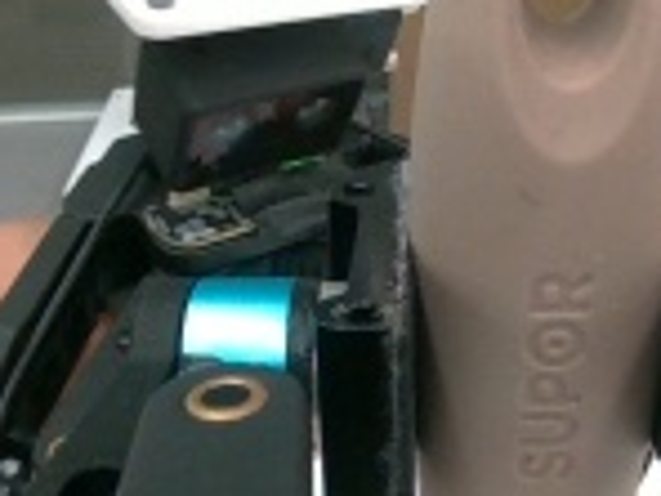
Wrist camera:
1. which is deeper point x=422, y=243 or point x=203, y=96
point x=203, y=96
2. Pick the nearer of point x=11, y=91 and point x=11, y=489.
point x=11, y=489
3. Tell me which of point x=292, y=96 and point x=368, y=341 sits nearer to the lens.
point x=368, y=341
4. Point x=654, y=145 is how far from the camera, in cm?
8.0 centimeters
